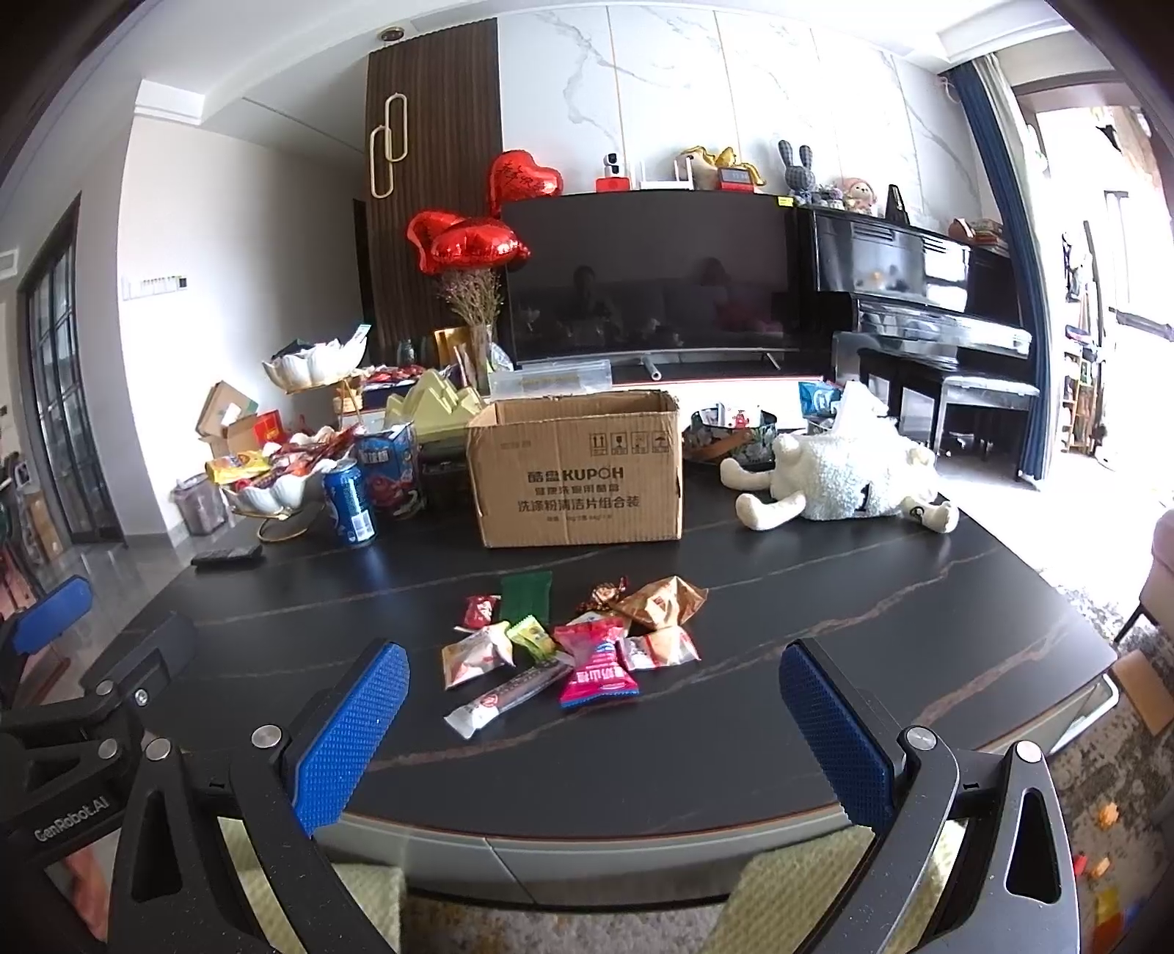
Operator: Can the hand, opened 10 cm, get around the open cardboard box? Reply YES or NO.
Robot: NO
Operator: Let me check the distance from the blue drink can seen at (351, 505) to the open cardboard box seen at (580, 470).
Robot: ~31.9 cm
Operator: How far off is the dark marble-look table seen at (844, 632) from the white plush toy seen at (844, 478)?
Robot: ~22.8 cm
